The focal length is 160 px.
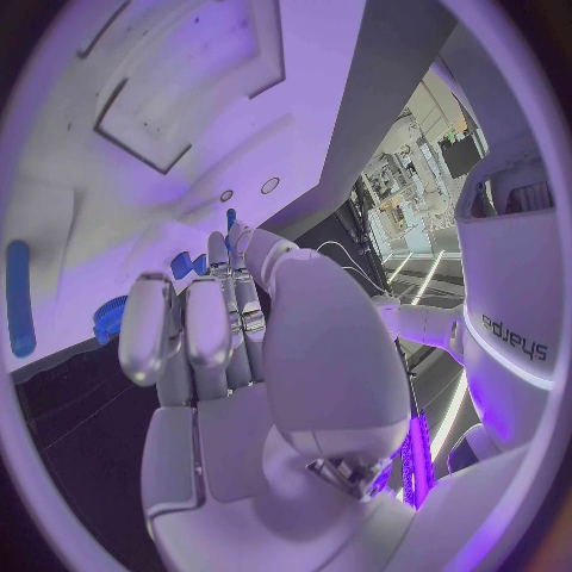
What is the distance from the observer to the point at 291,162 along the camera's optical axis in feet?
0.500

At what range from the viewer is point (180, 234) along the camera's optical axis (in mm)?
135

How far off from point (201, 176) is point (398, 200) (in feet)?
12.667

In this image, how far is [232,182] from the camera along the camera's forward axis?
0.125 meters

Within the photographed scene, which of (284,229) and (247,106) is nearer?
(247,106)

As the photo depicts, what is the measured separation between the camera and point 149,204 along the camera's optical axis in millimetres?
83

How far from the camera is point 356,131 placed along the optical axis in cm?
16.1

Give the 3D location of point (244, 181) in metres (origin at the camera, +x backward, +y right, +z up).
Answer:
(-0.134, -0.032, 0.076)

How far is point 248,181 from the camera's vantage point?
13.7cm

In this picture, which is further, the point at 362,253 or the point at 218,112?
the point at 362,253

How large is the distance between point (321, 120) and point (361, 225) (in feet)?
2.119

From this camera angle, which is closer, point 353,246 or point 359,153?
point 359,153

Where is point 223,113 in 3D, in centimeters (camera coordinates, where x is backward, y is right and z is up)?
(-6.5, -3.1, 7.4)

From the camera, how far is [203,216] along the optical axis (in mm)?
138

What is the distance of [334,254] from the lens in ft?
2.182

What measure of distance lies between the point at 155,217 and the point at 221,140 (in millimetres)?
68

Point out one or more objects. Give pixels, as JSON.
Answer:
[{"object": "blue cylinder", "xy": [18, 297]}]

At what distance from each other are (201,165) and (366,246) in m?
0.724
